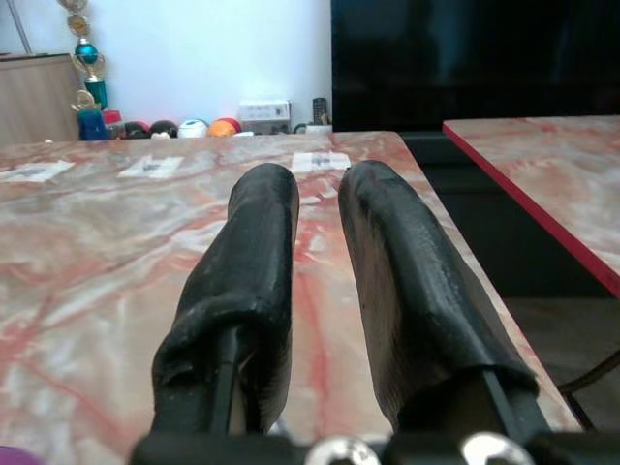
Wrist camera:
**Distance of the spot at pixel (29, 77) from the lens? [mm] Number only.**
1042

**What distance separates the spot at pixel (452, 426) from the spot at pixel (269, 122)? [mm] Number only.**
1237

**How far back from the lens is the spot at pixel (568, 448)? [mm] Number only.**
66

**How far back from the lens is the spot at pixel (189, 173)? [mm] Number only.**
623

